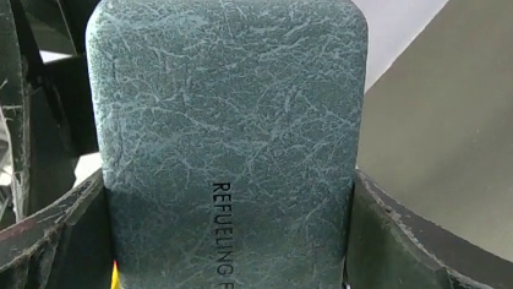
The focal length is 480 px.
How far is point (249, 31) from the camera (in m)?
0.105
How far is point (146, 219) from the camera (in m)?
0.121
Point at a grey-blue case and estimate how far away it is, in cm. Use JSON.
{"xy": [228, 83], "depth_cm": 10.8}
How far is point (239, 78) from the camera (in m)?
0.108
